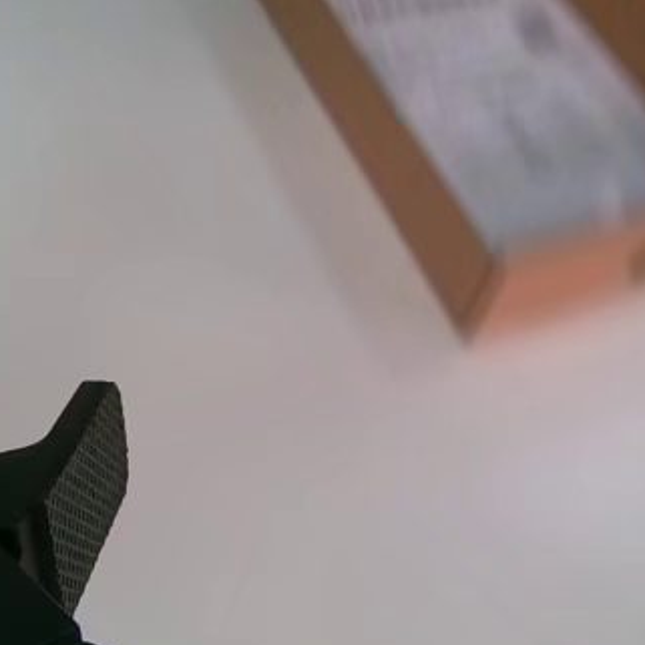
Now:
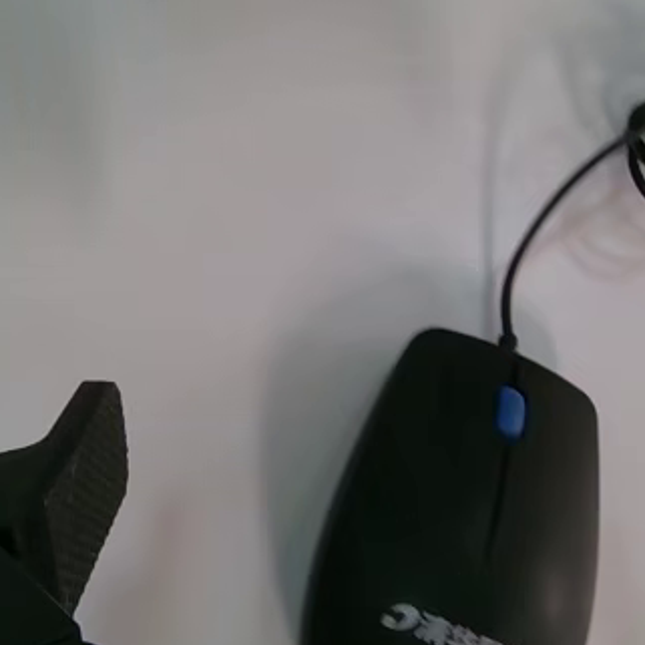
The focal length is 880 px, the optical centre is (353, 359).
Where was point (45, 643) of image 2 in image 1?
on the gripper
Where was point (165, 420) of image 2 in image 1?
out of view
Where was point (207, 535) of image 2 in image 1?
out of view
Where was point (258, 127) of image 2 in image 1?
[499, 547]
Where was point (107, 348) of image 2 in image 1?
out of view
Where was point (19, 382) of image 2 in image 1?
out of view
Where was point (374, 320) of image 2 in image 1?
out of view
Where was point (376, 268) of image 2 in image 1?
out of view
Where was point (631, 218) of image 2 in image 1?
out of view
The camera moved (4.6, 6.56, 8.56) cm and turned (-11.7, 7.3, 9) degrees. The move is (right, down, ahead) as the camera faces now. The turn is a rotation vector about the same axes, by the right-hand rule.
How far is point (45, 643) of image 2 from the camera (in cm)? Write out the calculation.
Same point in image 1: it moves with the camera, so can't triangulate
Depth ≈ 8.4 cm
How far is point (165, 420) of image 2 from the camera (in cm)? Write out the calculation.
Same point in image 1: out of view, so can't triangulate
Depth ≈ 22.4 cm
